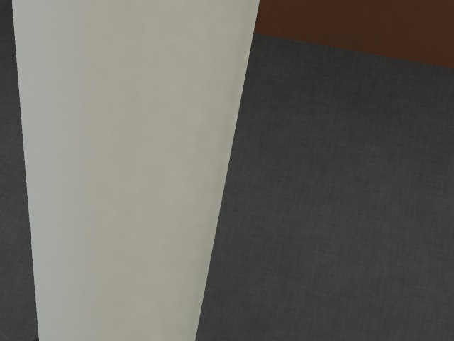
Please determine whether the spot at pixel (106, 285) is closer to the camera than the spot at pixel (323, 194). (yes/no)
Yes
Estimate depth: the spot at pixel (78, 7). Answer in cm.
25
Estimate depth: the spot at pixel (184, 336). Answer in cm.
42
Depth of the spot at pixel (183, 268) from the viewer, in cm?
37
